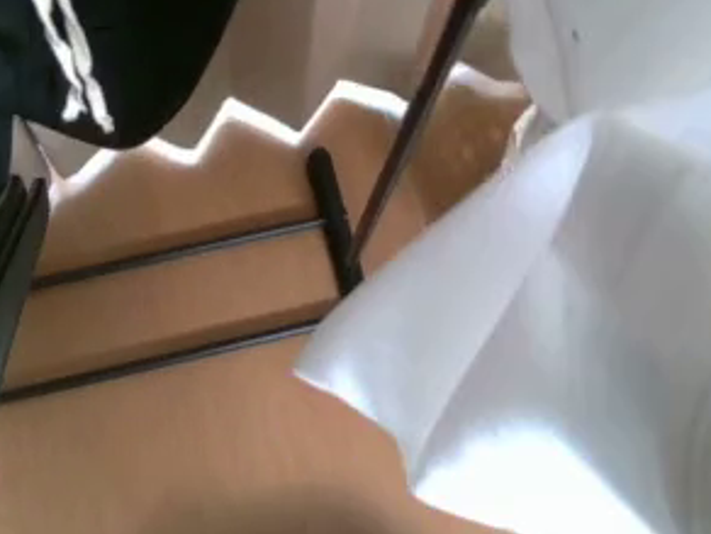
**Question:** How far does the camera sit from the point at (76, 164)? Tell me briefly.
**Answer:** Estimated at 45.5 inches.

**Question:** Let me check the distance from the point at (196, 464) to the point at (354, 493). Tell me briefly.
**Answer:** Looks like 9.0 inches.

**Question:** How far do you reckon the point at (76, 164) is from the point at (176, 213)? Tell me briefly.
**Answer:** It's about 6.6 inches.

**Question:** At what distance from the camera does the point at (69, 193) appear? Tell me briefly.
**Answer:** Looks like 46.9 inches.

**Question:** what is distance of the point at (269, 496) to the camera
Tell me briefly.
**Answer:** The depth is 44.5 inches.

